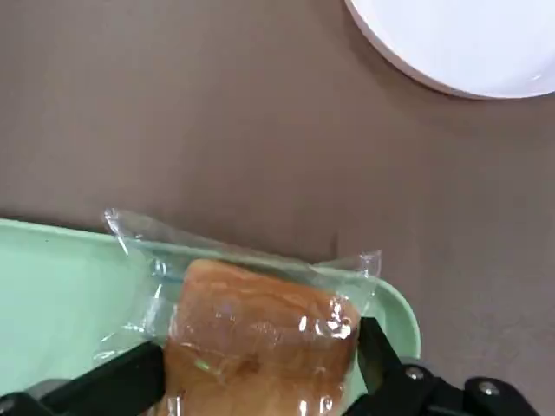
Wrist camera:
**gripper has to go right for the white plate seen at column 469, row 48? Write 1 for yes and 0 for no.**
1

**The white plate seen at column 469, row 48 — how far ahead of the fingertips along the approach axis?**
53 mm along the approach axis.

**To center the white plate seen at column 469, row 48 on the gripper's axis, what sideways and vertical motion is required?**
It's 116 mm right and 139 mm up.

